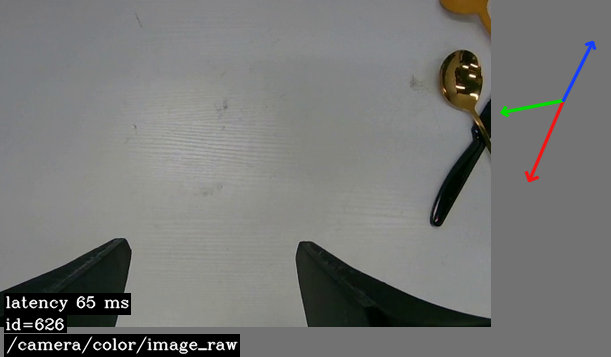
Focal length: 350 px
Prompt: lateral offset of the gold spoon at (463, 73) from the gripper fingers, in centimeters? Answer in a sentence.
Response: The side offset from the fingertips to the gold spoon at (463, 73) works out to 22.7 cm right.

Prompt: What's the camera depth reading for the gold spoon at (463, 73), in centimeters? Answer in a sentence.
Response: The camera is separated from the gold spoon at (463, 73) by 32.3 cm.

